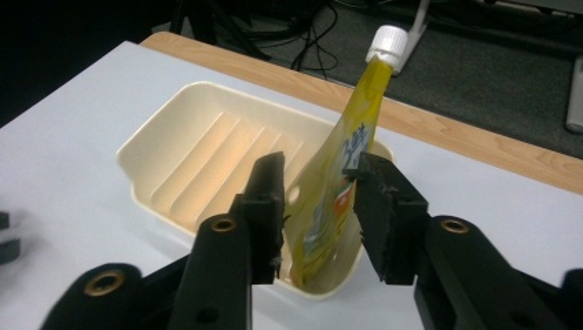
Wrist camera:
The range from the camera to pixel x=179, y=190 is 0.306 m.
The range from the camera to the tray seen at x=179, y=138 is 0.331 m.
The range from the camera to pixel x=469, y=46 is 1.593 m.
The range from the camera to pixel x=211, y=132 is 0.334 m.
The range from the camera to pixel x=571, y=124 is 1.211 m.
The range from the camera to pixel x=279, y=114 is 0.310 m.
